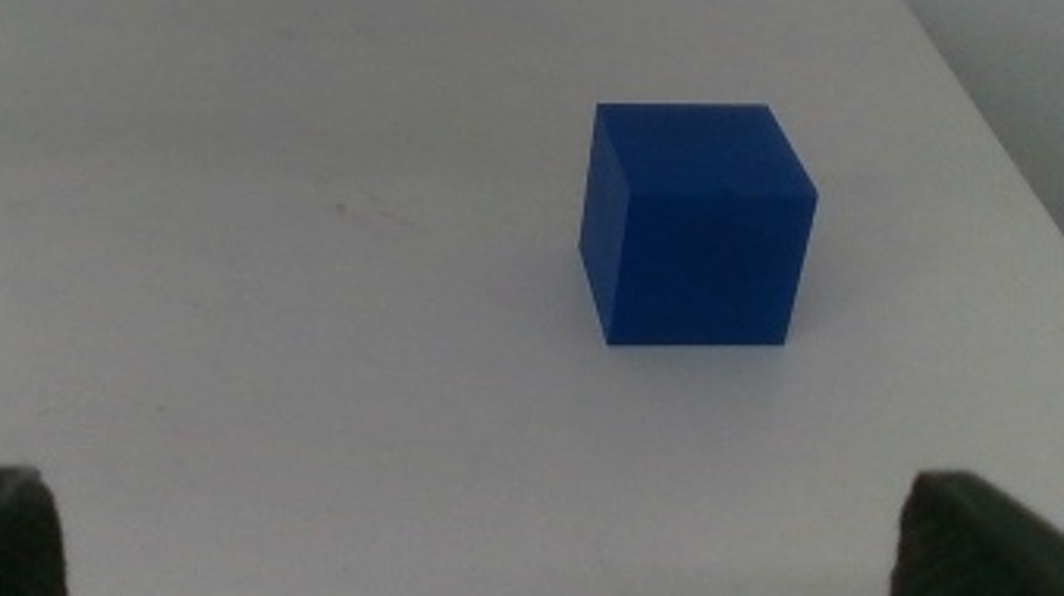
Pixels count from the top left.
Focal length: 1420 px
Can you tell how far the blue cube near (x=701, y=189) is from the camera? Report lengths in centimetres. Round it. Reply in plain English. The depth of the blue cube near (x=701, y=189) is 38 centimetres.
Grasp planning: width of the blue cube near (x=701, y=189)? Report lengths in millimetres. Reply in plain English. Width-wise, the blue cube near (x=701, y=189) comes in at 68 millimetres.
